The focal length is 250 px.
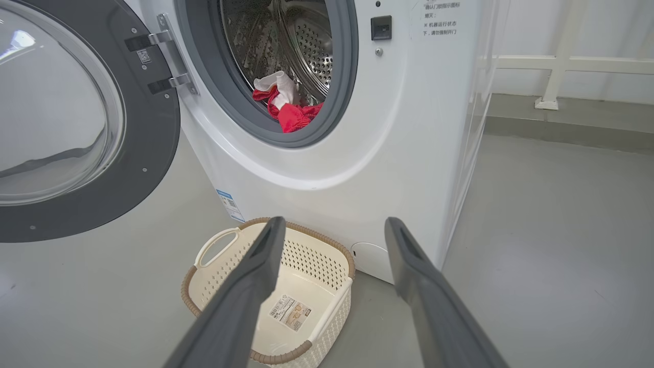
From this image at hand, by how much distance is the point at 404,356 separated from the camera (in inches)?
17.21

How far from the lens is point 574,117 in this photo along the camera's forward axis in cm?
83.2

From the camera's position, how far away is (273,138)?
467 mm

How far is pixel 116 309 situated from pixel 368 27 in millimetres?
812

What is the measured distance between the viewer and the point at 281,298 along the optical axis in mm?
561

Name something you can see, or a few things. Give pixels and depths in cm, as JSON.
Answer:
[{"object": "white washing machine", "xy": [409, 133], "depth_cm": 29.5}, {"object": "cream basket", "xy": [204, 286], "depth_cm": 49.3}]

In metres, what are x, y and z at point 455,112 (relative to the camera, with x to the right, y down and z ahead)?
(0.132, -0.096, 0.254)

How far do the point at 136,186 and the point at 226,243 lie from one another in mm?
335

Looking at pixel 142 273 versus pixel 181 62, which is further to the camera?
pixel 142 273

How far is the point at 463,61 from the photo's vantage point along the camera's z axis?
0.22m

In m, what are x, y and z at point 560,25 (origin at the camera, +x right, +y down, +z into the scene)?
(0.801, -0.617, 0.801)

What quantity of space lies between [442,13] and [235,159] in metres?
0.45

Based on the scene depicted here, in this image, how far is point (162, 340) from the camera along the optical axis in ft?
1.74

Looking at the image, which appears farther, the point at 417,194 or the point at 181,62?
the point at 181,62

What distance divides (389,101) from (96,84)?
18.59 inches

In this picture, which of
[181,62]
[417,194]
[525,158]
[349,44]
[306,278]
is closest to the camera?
[349,44]

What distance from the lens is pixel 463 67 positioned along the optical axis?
22.7cm

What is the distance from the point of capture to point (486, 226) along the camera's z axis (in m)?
0.63
